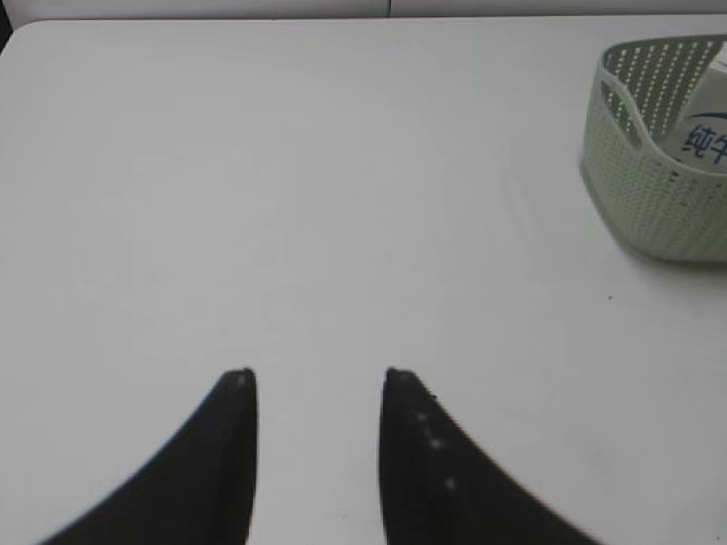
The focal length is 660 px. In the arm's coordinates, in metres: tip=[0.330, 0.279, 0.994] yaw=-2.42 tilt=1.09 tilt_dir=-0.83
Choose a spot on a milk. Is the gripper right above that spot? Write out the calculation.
Milk: pixel (714, 123)
Where the gripper would land: below the picture
Offset right in the picture ~ 0.250 m
Offset up in the picture ~ 0.286 m
Picture right, in the arm's axes = (cos(yaw), sin(yaw)) = (cos(-2.42), sin(-2.42)) = (-0.751, -0.661)
Picture up, in the arm's axes = (-sin(yaw), cos(yaw)) = (0.661, -0.751)
Move = offset right * picture right + offset up * picture up = 0.250 * (-0.751, -0.661) + 0.286 * (0.661, -0.751) = (0.001, -0.380) m
Target = tip + move = (0.330, 0.279) + (0.001, -0.380) = (0.331, -0.101) m
Length of the move = sqrt(0.001**2 + (-0.380)**2) = 0.380 m
Lined up (within 0.02 m)? 0.380 >= 0.02, so no
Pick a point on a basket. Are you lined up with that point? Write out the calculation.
Basket: pixel (654, 169)
Where the gripper would land: below the picture
Offset right in the picture ~ 0.189 m
Offset up in the picture ~ 0.228 m
Picture right, in the arm's axes = (cos(yaw), sin(yaw)) = (cos(-2.42), sin(-2.42)) = (-0.751, -0.661)
Picture up, in the arm's axes = (-sin(yaw), cos(yaw)) = (0.661, -0.751)
Move = offset right * picture right + offset up * picture up = 0.189 * (-0.751, -0.661) + 0.228 * (0.661, -0.751) = (0.009, -0.296) m
Target = tip + move = (0.330, 0.279) + (0.009, -0.296) = (0.339, -0.017) m
Length of the move = sqrt(0.009**2 + (-0.296)**2) = 0.296 m
Lined up (within 0.02 m)? 0.296 >= 0.02, so no
